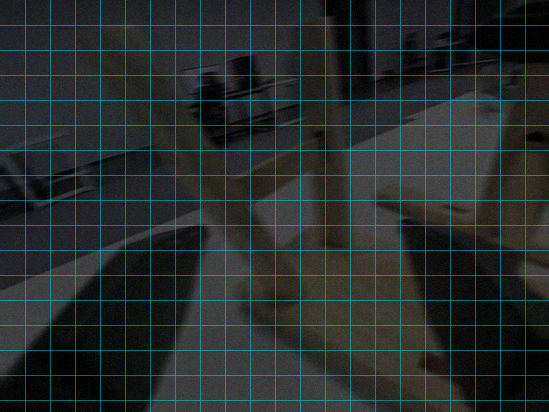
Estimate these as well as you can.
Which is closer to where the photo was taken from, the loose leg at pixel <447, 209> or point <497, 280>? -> Point <497, 280>
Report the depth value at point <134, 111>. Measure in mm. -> 146 mm
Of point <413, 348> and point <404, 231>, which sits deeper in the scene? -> Point <413, 348>
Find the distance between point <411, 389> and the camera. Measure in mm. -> 162 mm
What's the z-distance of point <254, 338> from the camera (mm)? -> 246 mm
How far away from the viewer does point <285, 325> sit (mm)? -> 231 mm
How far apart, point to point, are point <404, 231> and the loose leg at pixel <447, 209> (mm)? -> 300 mm
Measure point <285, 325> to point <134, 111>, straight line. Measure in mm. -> 197 mm
